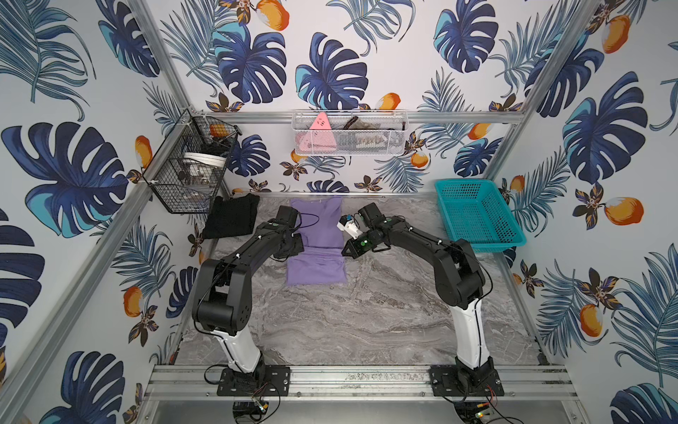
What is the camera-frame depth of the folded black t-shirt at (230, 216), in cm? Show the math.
Edge pixels: (206, 217), (254, 215)
Real size ≈ 19.6 cm
Size in the image = √((254 − 206)² + (217 − 215)²) = 48 px
Focal length ≈ 260 px
Depth = focal length × real size / size in the image = 260 × 19.6 / 48 = 106.2 cm
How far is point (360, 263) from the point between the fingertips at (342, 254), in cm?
9.7
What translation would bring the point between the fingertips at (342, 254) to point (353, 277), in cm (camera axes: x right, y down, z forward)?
4.1, 8.7, 1.8
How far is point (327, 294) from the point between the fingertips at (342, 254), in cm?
15.3
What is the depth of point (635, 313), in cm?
59.2
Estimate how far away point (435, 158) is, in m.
1.124
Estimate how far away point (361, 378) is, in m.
0.773
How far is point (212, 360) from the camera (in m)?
0.801
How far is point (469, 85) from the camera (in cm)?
88.6
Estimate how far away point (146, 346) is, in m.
0.744
